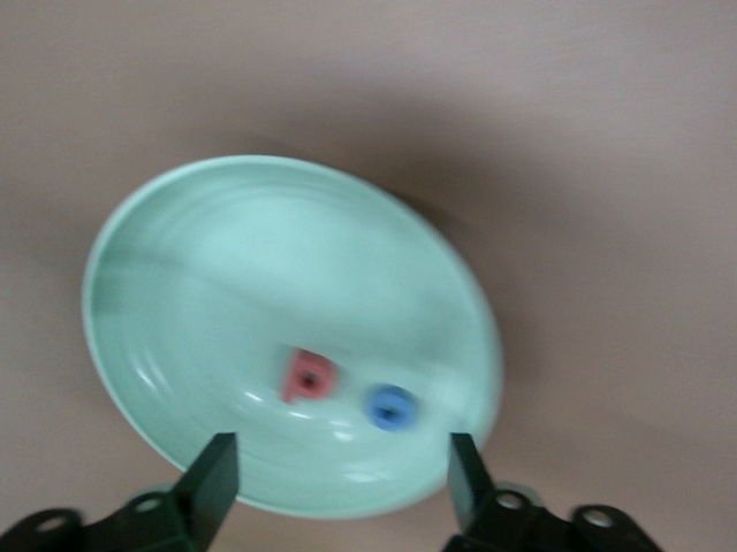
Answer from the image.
distance camera point (52, 391)
I need it in centimeters. A rough figure will do. Just the number.
28
distance camera point (622, 252)
I need it in centimeters. A rough figure will do. Just the number.
19
distance camera point (90, 39)
I need it in centimeters. A rough figure will do. Just the number.
19
distance camera point (479, 41)
I need it in centimeters. A rough figure will do. Just the number.
17
distance camera point (603, 46)
I need it in centimeters. A rough figure will do. Just the number.
16
distance camera point (139, 32)
I need it in centimeters. A rough figure will do. Just the number.
18
Point (90, 39) from point (622, 252), distance? I need it in centimeters. A rough figure will do. Just the number.
24
